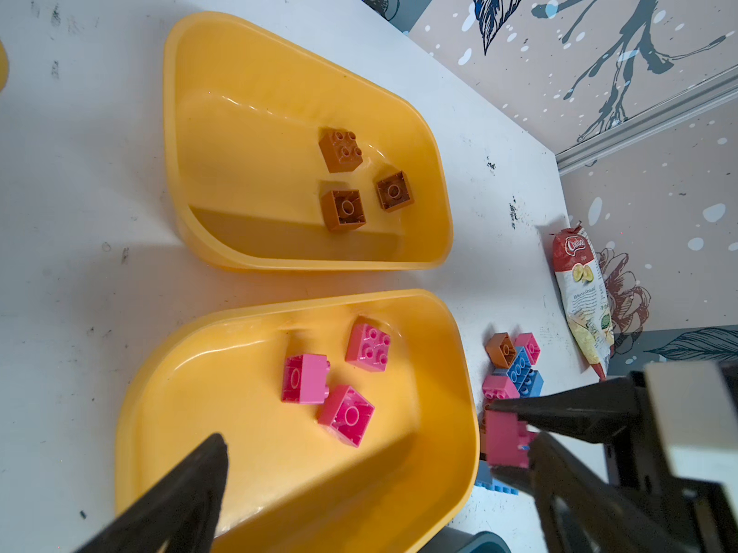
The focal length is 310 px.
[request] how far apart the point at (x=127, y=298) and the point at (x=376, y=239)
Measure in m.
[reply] roughly 0.212 meters
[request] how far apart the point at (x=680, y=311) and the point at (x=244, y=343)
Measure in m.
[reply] roughly 0.817 meters
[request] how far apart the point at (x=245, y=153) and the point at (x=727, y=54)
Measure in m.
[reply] roughly 0.851 meters
